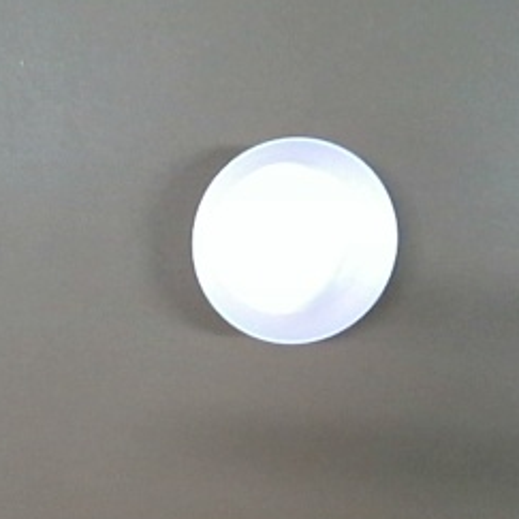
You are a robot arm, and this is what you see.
Question: Does the white bowl measure less than 7.3 centimetres from side to side?
Answer: No

Question: Checking: how far is the white bowl from my camera right now? A rough figure will do. Spell it out.
Answer: Fifty-one centimetres

